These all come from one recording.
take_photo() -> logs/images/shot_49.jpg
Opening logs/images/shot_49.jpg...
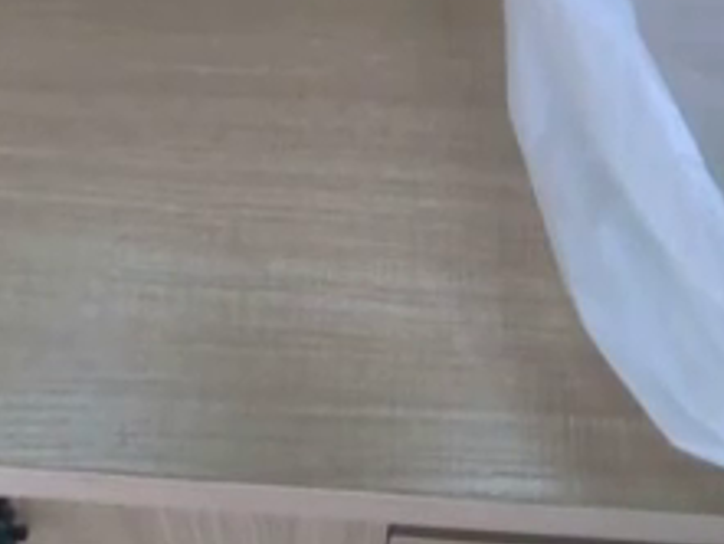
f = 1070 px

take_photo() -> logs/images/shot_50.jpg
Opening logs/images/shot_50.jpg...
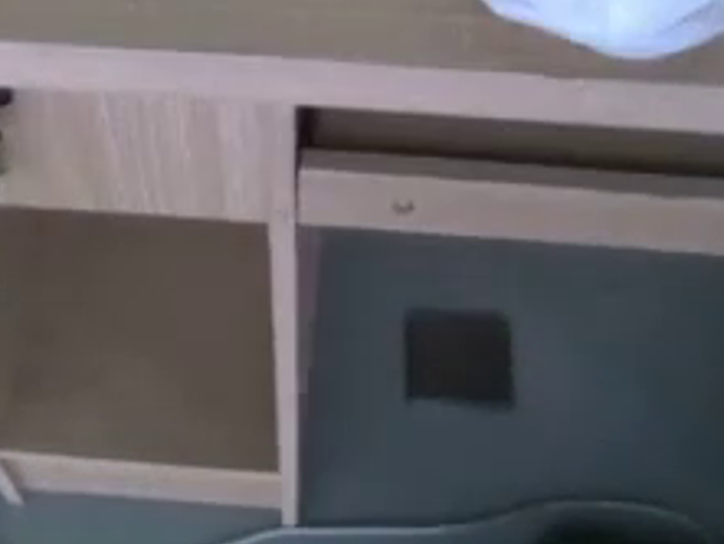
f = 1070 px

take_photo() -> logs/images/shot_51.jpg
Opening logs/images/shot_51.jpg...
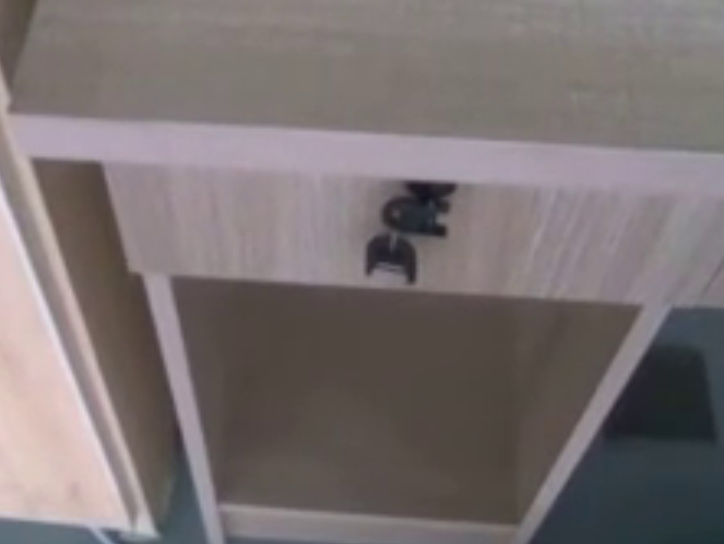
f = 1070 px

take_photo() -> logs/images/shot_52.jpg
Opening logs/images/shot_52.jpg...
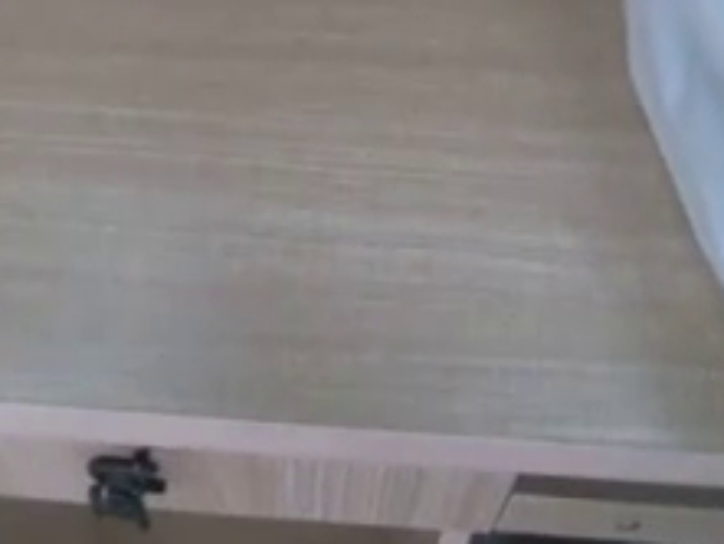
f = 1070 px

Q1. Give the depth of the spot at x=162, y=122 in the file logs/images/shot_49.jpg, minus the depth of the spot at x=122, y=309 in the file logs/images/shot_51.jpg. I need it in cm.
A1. -31.3 cm

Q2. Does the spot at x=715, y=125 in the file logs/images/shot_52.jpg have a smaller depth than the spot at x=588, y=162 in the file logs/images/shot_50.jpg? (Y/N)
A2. Y

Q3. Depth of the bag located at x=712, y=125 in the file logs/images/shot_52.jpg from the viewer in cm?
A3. 36.5 cm

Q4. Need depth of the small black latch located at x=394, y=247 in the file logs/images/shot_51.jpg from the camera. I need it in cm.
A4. 47.7 cm

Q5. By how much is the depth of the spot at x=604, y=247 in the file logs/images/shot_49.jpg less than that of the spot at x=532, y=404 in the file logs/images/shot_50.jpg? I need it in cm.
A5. 81.4 cm

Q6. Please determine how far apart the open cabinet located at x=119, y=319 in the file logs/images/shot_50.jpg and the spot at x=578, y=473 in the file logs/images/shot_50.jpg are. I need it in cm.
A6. 47.8 cm

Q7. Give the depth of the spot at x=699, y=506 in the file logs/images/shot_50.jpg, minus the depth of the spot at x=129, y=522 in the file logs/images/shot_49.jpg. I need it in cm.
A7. 68.1 cm

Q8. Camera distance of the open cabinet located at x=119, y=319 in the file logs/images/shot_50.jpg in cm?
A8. 102.8 cm

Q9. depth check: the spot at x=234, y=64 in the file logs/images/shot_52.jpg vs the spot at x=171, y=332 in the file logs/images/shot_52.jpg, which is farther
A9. The spot at x=234, y=64 in the file logs/images/shot_52.jpg

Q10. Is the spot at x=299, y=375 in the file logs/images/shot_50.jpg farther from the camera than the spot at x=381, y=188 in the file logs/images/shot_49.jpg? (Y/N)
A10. Y

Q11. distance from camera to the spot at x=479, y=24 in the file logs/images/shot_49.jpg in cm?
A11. 45.8 cm

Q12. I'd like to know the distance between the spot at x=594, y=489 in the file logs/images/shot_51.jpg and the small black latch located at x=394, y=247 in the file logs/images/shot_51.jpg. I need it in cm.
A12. 69.8 cm

